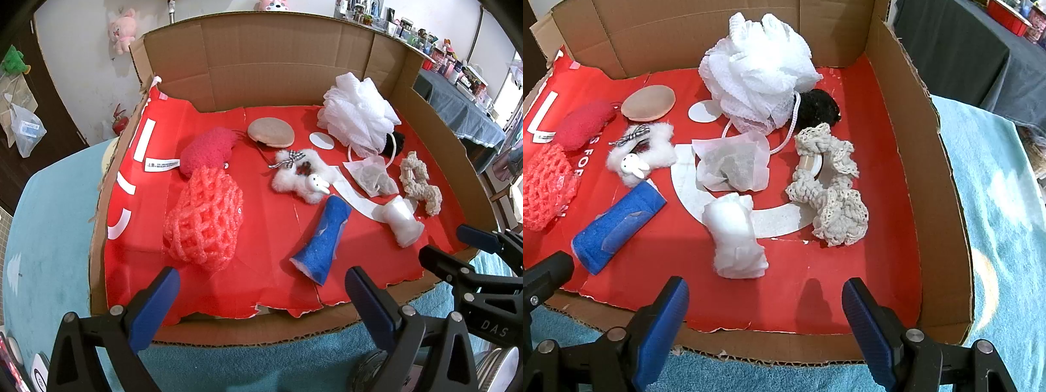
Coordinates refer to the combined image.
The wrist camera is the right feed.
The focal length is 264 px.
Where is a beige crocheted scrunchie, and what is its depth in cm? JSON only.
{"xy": [830, 188], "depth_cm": 14.6}
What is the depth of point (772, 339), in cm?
12.3
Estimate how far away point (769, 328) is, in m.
0.141
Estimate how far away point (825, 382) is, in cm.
12.8
